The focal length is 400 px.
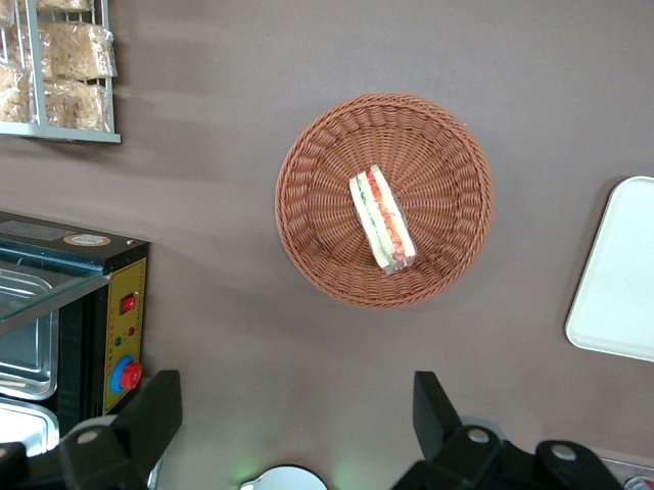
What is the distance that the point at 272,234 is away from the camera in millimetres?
617

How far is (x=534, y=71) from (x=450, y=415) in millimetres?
564

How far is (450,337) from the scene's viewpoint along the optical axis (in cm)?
63.0

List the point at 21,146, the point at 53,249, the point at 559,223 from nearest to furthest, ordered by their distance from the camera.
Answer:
the point at 53,249
the point at 559,223
the point at 21,146

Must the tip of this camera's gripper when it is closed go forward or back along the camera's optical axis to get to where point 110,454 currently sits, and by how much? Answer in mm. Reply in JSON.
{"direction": "back", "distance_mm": 67}

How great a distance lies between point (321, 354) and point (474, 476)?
585 mm

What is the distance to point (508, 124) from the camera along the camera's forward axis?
0.552 meters

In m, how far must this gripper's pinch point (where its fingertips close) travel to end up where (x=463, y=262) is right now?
0.430

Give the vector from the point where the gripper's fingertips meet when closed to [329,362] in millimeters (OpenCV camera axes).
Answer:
(12, 135, 496)

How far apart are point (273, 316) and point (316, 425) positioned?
0.211 m

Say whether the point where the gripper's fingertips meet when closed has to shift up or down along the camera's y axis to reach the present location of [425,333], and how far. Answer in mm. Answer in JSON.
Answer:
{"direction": "down", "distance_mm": 80}

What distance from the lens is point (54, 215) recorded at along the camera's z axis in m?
0.642

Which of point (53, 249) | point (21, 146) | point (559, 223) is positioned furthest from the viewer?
point (21, 146)

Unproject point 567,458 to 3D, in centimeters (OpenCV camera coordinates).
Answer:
(5.6, 4.9, 9.2)

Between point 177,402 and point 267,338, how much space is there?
52.3cm

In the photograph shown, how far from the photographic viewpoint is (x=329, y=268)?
595mm

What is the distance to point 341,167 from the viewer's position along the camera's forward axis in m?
0.572

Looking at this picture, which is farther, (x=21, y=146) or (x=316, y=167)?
(x=21, y=146)

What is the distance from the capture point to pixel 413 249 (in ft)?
1.579

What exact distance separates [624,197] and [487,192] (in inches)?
8.42

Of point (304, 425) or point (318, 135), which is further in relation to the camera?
point (304, 425)

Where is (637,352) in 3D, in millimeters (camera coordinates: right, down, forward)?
(473, 158, 606)

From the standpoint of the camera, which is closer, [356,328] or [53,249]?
[53,249]

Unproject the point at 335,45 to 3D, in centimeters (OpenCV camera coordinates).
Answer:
(0.8, -28.5, 54.8)

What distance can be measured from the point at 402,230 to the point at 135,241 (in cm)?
41.4

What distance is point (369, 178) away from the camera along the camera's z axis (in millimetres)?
543

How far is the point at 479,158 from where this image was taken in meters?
0.510
